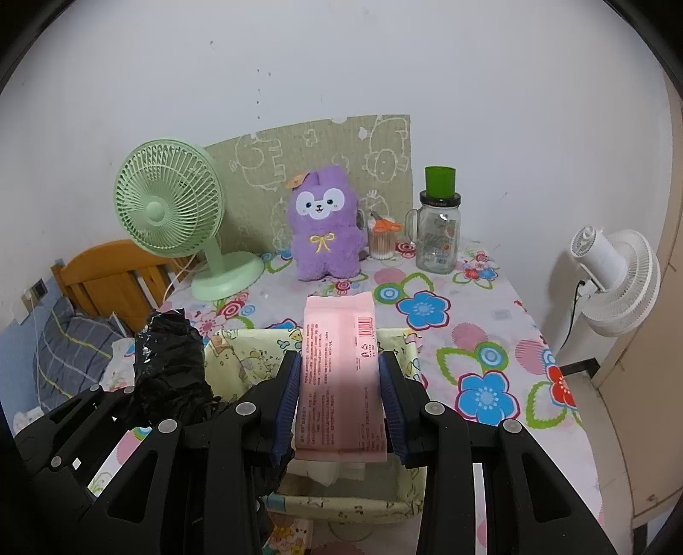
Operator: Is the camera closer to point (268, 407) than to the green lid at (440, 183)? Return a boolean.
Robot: true
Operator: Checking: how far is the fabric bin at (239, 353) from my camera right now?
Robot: about 25.4 cm
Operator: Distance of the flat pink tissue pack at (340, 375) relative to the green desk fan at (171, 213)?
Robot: about 37.2 cm
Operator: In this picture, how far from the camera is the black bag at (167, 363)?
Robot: about 9.8 cm
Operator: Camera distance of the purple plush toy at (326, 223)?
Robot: about 44.5 cm
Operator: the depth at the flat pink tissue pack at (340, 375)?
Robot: about 11.4 cm
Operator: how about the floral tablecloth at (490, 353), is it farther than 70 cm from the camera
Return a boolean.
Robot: false
